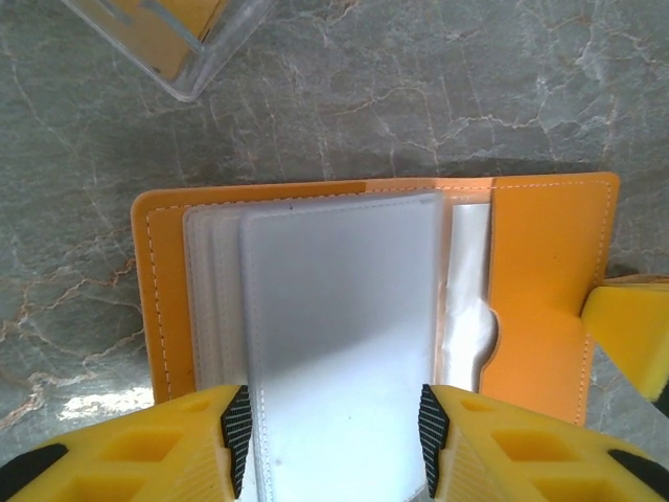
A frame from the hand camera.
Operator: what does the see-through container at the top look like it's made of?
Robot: It looks like clear, hard plastic.
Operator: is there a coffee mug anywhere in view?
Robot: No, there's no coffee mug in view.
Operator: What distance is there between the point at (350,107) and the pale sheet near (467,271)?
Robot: Approx. 6.1 cm.
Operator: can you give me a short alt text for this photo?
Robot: An open orange card holder with pale plastic sleeves lies on a grey veined surface between yellow gripper fingers.
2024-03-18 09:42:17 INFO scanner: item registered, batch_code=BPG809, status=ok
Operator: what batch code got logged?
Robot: The logged batch code is BPG809.
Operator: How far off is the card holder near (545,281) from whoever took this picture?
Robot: Approx. 14.2 cm.
